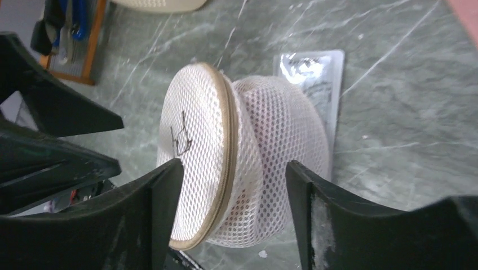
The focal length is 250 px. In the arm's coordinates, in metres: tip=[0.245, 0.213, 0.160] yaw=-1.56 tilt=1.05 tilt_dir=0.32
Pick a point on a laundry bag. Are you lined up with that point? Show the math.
Laundry bag: at (241, 126)
Going straight down, the gripper lands at: (252, 163)
Error right in the picture ≈ -0.005 m
Error up in the picture ≈ 0.026 m
Picture right, in the arm's axes = (cos(yaw), sin(yaw)) = (cos(-1.56), sin(-1.56)) = (0.011, -1.000)
Picture up, in the arm's axes = (-sin(yaw), cos(yaw)) = (1.000, 0.011)
Move = error right × picture right + error up × picture up = -0.005 × (0.011, -1.000) + 0.026 × (1.000, 0.011) = (0.026, 0.005) m
New position = tip + move = (0.245, 0.213) + (0.026, 0.005) = (0.271, 0.218) m
Distance to move = √(0.026² + 0.005²) = 0.026 m
Lined up (within 0.02 m)? 0.026 ≥ 0.02, so no
